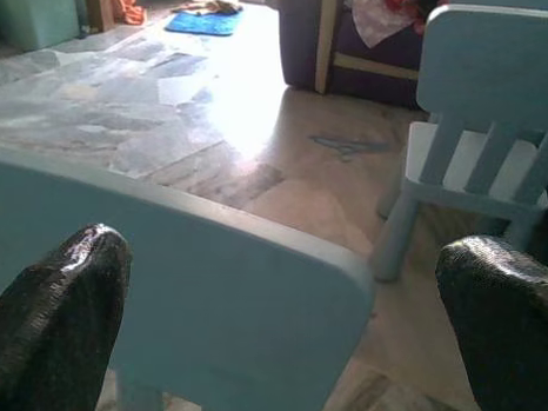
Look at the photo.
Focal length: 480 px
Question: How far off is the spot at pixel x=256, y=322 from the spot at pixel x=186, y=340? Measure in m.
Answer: Around 0.072 m.

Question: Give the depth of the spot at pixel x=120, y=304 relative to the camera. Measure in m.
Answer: Around 0.096 m.

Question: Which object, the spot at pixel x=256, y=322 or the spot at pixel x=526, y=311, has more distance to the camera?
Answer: The spot at pixel x=256, y=322.

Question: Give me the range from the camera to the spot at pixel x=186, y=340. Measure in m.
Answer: Around 0.386 m.

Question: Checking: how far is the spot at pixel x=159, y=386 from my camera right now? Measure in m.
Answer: Around 0.422 m.

